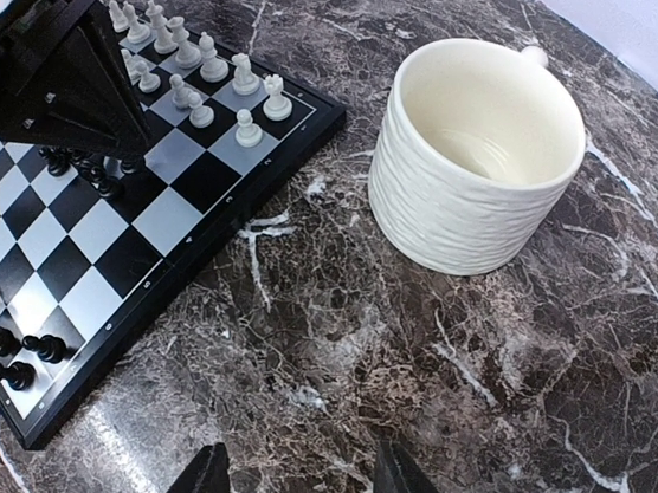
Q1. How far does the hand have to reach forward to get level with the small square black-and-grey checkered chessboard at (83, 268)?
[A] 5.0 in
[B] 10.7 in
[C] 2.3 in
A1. [A] 5.0 in

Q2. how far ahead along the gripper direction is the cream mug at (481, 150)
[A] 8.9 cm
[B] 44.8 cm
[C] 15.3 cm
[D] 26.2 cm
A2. [C] 15.3 cm

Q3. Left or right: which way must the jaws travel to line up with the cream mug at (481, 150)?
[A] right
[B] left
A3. [A] right

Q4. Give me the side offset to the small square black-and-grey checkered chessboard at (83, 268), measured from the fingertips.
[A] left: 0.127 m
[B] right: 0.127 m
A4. [A] left: 0.127 m

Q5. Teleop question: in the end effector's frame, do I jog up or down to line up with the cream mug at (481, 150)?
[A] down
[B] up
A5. [B] up

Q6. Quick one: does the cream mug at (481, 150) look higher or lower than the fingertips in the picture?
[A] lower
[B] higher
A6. [B] higher

